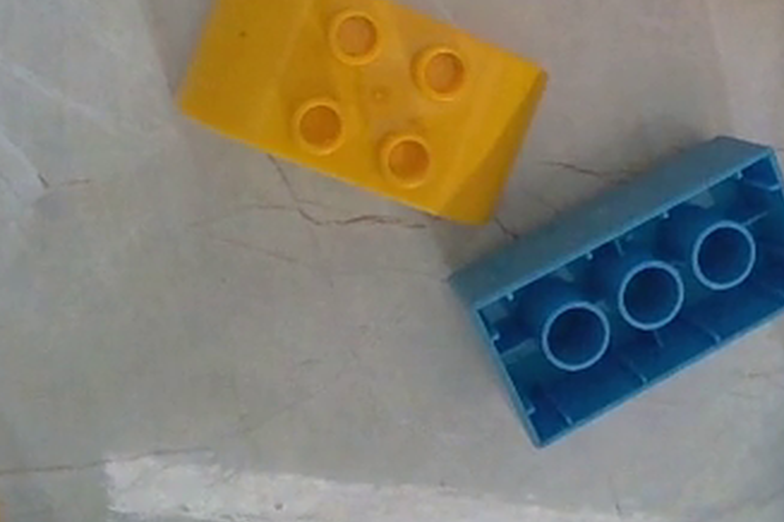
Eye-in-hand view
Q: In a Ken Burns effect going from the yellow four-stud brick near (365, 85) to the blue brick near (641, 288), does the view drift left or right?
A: Right
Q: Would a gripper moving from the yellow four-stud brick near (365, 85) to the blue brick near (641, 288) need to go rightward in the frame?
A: Yes
